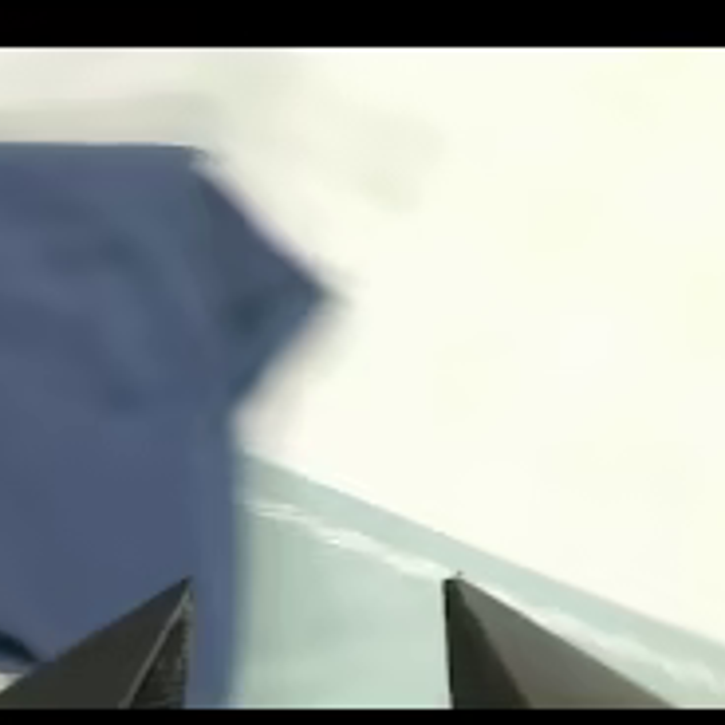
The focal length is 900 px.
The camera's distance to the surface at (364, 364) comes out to 40.3 cm.
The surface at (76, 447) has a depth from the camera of 39.1 cm.
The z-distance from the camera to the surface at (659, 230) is 40.9 cm.
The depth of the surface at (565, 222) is 40.6 cm.
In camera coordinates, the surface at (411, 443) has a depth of 40.7 cm.
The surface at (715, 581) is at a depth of 42.4 cm.
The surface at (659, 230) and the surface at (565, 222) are 4.2 cm apart.
